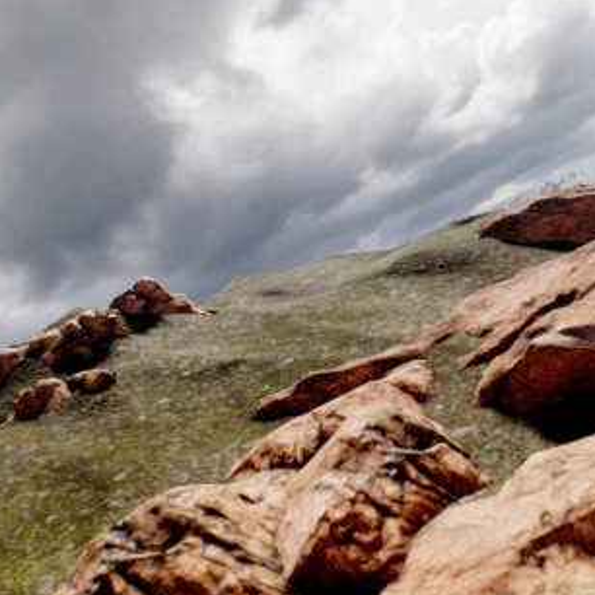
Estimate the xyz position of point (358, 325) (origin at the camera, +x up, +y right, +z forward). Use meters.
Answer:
(-3.69, 7.82, 77.06)

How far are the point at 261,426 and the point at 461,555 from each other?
29933mm

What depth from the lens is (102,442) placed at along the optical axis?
64053mm

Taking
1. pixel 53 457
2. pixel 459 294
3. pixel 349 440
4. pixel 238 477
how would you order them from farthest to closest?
pixel 459 294 → pixel 53 457 → pixel 238 477 → pixel 349 440

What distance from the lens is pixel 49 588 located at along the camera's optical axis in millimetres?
43404

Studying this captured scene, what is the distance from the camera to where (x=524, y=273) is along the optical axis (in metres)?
76.0

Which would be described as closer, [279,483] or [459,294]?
[279,483]

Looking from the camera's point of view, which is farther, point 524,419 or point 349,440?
point 524,419

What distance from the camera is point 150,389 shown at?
73442mm

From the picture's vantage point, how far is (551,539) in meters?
31.0

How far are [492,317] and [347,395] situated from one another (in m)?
19.8

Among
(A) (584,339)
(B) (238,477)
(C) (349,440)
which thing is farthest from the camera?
(B) (238,477)

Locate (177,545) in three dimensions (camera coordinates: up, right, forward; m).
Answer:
(-14.43, -6.81, 36.46)

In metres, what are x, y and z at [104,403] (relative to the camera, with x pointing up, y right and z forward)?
(-12.32, -21.97, 72.56)

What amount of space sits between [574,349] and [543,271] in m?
28.0

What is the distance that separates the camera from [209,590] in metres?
34.1

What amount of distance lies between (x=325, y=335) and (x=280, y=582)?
142ft

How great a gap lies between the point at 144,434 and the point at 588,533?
147 ft

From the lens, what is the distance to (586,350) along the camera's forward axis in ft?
149

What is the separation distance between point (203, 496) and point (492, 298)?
4339 cm

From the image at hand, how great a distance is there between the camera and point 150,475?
54.9 meters

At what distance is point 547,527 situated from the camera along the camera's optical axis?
3150cm

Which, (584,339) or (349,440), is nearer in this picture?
(349,440)
